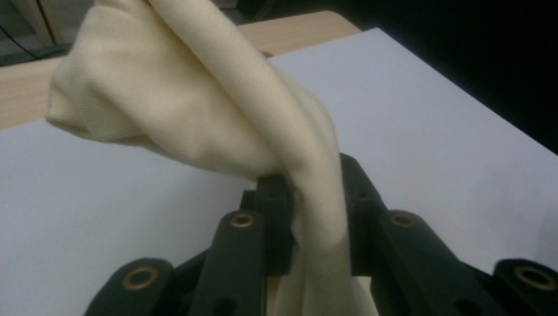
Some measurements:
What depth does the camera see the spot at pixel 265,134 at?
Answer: 8.3 cm.
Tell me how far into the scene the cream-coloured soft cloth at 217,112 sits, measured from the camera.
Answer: 8.8 cm.
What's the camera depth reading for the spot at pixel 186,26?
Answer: 7.7 cm.
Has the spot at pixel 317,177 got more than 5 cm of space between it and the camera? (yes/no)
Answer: Yes.
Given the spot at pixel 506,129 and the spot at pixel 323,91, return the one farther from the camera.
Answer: The spot at pixel 506,129.
